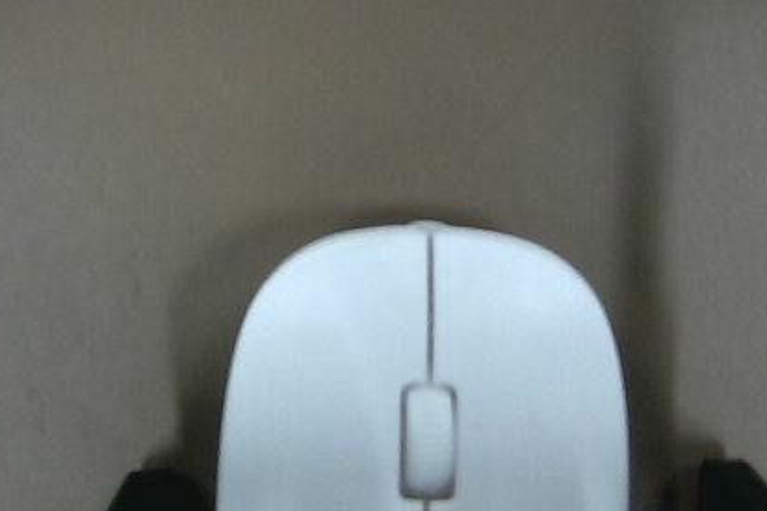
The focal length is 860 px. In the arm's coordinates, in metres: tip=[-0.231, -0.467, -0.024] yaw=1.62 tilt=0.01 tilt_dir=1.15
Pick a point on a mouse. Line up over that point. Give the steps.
Mouse: pixel (424, 433)
Where the gripper would land: (431, 483)
Offset right in the picture ≈ -0.004 m
Offset up in the picture ≈ 0.026 m
Picture right, in the arm's axes = (cos(yaw), sin(yaw)) = (cos(1.62), sin(1.62)) = (-0.049, 0.999)
Picture up, in the arm's axes = (-sin(yaw), cos(yaw)) = (-0.999, -0.049)
Move = offset right × picture right + offset up × picture up = -0.004 × (-0.049, 0.999) + 0.026 × (-0.999, -0.049) = (-0.026, -0.005) m
Target = tip + move = (-0.231, -0.467) + (-0.026, -0.005) = (-0.257, -0.472) m
Distance to move = √((-0.026)² + (-0.005)²) = 0.026 m
Lined up before moving (within 0.02 m)? 0.026 ≥ 0.02, so no
